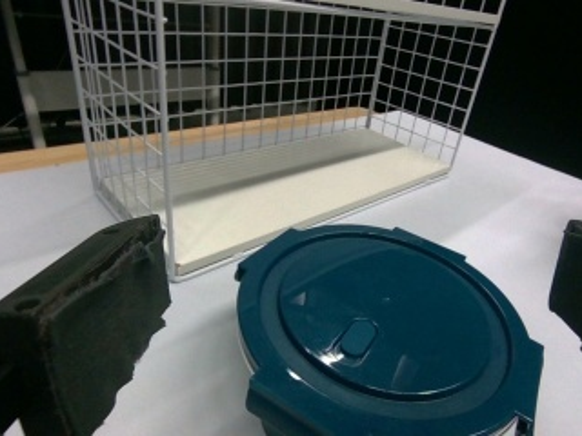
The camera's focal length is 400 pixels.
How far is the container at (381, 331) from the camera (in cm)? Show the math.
True size: about 14.1 cm
Edges: (239, 329), (524, 329)
Size in the image = 524 - 239 = 285 px
Depth = focal length * true size / size in the image = 400 * 14.1 / 285 = 19.8 cm
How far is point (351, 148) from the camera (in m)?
0.539
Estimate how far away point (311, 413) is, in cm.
14.2
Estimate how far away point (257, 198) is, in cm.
38.6
